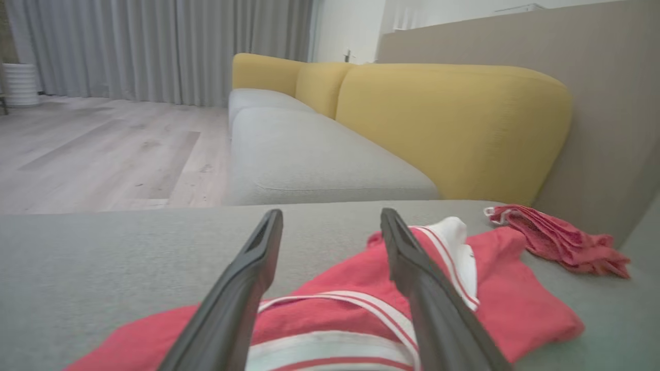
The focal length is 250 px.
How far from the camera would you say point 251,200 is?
553 mm

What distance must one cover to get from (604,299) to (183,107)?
11.705 ft

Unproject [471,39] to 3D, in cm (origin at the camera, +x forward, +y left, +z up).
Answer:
(103.7, -59.4, 66.8)

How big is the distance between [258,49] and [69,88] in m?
2.205

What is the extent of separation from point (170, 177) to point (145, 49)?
8.407 feet

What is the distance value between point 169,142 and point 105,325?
1.877 metres

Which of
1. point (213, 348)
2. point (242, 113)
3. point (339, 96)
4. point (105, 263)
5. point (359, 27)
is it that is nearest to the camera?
point (213, 348)

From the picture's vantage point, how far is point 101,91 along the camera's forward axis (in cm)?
280.8

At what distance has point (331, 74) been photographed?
5.418ft

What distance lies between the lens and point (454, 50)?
3.678 ft

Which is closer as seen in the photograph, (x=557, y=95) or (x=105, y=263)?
(x=105, y=263)

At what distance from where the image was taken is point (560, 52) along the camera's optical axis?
735 mm

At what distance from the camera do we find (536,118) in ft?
2.065

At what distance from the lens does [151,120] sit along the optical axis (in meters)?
2.205

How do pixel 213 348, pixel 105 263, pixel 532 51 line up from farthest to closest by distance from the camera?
pixel 532 51 → pixel 105 263 → pixel 213 348

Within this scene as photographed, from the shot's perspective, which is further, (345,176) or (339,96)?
(339,96)

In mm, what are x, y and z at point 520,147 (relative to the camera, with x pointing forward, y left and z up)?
(653, -501, 131)

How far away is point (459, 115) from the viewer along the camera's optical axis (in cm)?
72.0

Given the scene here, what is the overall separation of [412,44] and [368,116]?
0.575m

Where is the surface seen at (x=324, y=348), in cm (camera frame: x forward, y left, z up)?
(15.3, 0.4, -9.3)

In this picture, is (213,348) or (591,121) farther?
(591,121)

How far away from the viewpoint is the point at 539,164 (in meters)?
0.708

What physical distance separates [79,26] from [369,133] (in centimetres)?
354.7
